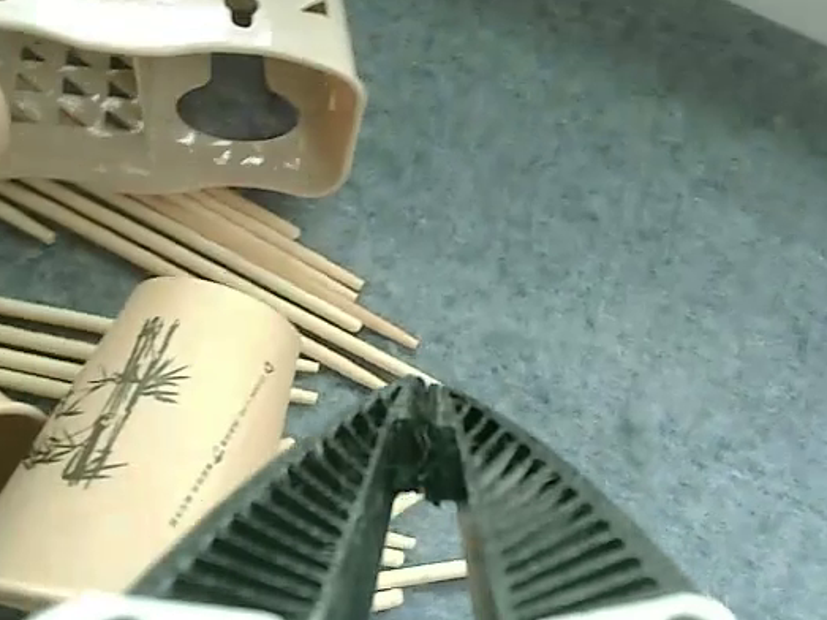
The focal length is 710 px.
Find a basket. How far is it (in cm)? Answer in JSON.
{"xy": [154, 21], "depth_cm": 21.3}
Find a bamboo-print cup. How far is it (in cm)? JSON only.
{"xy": [138, 426], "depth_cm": 17.5}
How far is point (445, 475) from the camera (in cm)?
11.3
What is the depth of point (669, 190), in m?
0.36
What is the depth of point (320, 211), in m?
0.29
